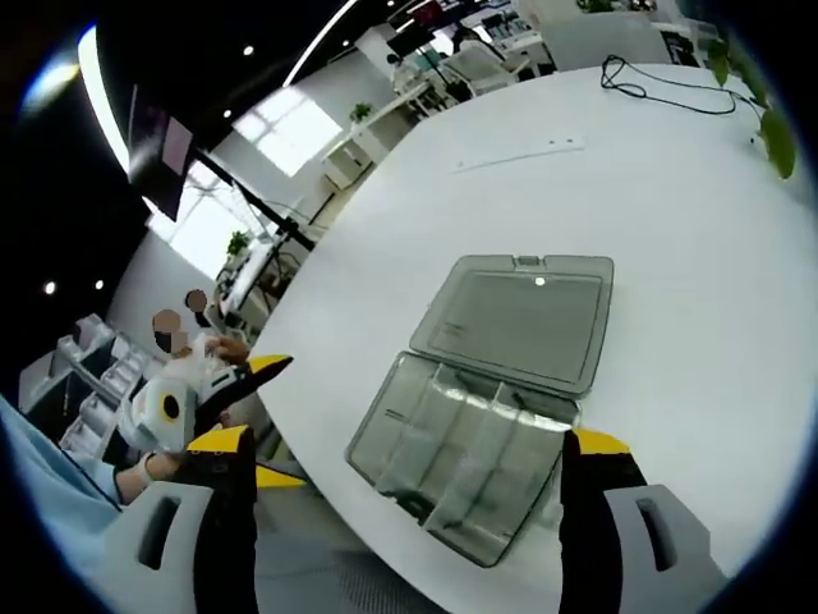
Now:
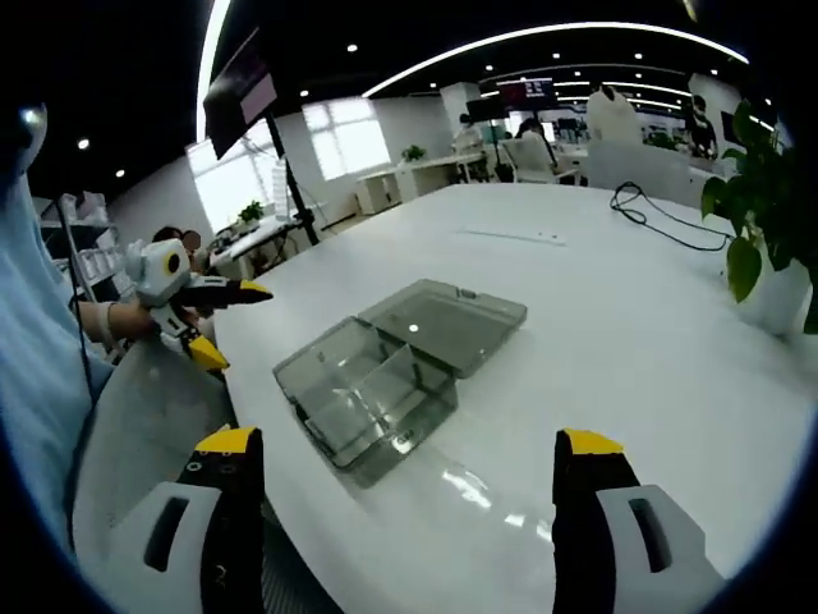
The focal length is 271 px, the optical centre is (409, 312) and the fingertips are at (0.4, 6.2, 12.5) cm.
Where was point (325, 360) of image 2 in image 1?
[400, 416]
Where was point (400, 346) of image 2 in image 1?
[493, 383]
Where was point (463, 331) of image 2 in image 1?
[545, 314]
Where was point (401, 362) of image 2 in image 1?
[499, 398]
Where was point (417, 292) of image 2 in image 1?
[461, 276]
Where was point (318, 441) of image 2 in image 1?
[449, 545]
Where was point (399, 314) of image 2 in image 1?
[455, 318]
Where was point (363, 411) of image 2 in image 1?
[480, 482]
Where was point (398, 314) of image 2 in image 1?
[453, 319]
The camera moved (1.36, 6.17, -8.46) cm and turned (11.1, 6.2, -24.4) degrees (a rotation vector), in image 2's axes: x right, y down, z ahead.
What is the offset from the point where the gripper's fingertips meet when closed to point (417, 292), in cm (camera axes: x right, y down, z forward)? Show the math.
Same point in image 1: (461, 276)
Lens distortion: small
Corrected for the turn = (461, 276) rotated by (-11.1, -6.2, 24.4) degrees = (431, 346)
Parallax in y = 346 − 292 = 54 px
Pixels from centre = 346 − 312 = 34 px
Depth = (focal length × move down − pixels from centre × move ahead) ÷ parallax = (271 × 6.17 − 34 × (-8.46)) ÷ 54 = (1672.07 − (-287.64)) ÷ 54 = 1959.71 ÷ 54 = 36.3 cm
Right of the camera = (x − centre x) × depth ÷ focal length = (417 − 409) × 36.3 ÷ 271 = 1.1 cm
Down from the camera = (y − centre y) × depth ÷ focal length = (292 − 312) × 36.3 ÷ 271 = -2.7 cm
From the fingertips = (right, down, depth) − fingertips = (1.1, -2.7, 36.3) − (0.4, 6.2, 12.5) = (0.7, -8.9, 23.8) cm
Between the fingers? no
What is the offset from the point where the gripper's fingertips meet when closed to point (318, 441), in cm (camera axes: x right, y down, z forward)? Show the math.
Same point in image 1: (449, 545)
Lens distortion: too large to triangulate
Depth by eye ≈ 17.7 cm
Right of the camera ≈ -6.8 cm
Down from the camera ≈ 9.7 cm
From the fingertips = (right, down, depth) − fingertips = (-6.8, 9.7, 17.7) − (0.4, 6.2, 12.5) = (-7.2, 3.5, 5.2) cm
Between the fingers? no
